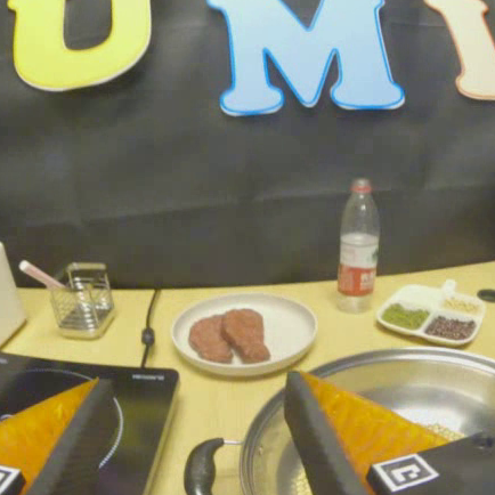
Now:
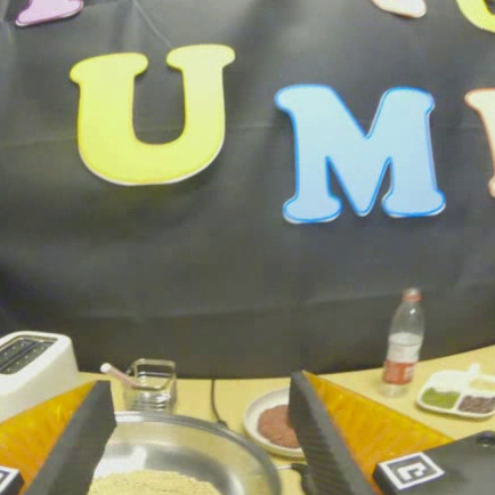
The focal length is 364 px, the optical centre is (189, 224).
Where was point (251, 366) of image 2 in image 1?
[195, 271]
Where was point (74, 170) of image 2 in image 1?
[12, 85]
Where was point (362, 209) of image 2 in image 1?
[307, 99]
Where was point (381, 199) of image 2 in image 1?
[329, 89]
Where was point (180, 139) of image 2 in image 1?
[108, 42]
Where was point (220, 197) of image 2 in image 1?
[155, 97]
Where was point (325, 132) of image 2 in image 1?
[261, 26]
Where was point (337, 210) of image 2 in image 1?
[279, 101]
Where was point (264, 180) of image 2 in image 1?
[200, 78]
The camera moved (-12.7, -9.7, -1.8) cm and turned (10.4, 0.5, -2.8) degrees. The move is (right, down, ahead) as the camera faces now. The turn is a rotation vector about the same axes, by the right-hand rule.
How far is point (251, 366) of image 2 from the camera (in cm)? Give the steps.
In image 1: (195, 271)
Lens distortion: too large to triangulate
Estimated depth ≈ 70.4 cm
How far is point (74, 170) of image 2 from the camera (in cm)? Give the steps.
In image 1: (12, 85)
Lens distortion: too large to triangulate
Estimated depth ≈ 71.7 cm
